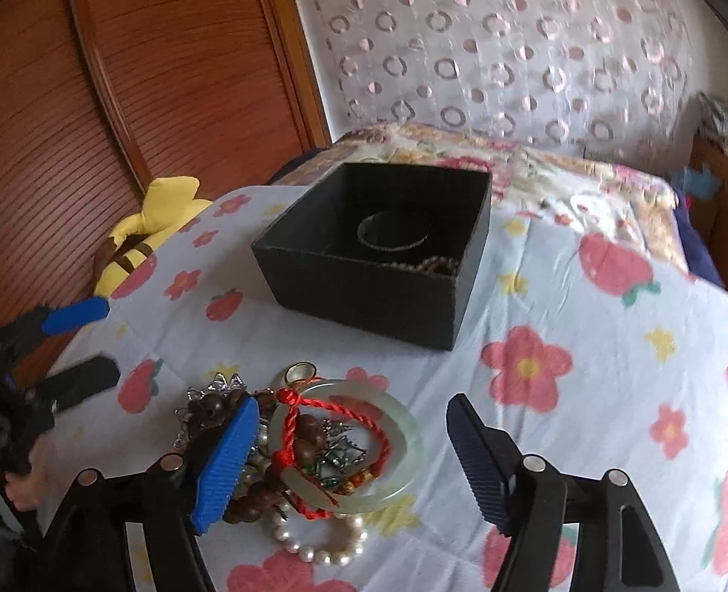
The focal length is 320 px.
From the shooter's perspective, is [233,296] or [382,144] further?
[382,144]

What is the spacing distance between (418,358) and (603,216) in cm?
84.8

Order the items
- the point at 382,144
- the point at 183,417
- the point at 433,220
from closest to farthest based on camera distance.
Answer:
the point at 183,417, the point at 433,220, the point at 382,144

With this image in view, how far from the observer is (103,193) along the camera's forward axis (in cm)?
58.5

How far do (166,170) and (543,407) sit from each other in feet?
3.171

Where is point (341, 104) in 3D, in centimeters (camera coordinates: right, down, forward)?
(-14.9, -136.1, 194.5)

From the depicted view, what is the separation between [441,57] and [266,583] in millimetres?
2112

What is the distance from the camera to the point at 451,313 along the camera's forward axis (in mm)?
149

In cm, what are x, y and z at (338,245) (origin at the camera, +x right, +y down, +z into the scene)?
(-2.2, -4.2, 26.4)

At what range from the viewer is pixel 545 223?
0.805 feet

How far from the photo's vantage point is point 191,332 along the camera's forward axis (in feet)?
0.743

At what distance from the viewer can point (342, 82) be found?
5.944ft

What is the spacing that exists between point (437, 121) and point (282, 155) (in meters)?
1.162

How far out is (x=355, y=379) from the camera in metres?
0.174

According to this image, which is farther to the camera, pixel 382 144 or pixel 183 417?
pixel 382 144

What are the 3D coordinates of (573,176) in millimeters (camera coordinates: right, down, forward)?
(715, -421, 850)

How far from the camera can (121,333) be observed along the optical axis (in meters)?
0.245

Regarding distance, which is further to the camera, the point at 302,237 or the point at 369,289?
the point at 302,237

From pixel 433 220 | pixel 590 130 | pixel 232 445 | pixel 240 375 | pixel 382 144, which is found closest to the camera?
pixel 232 445

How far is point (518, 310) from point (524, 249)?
6.7 cm

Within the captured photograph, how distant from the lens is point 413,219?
0.256 meters

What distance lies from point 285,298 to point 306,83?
2.141m

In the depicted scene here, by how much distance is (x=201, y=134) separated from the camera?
787 millimetres
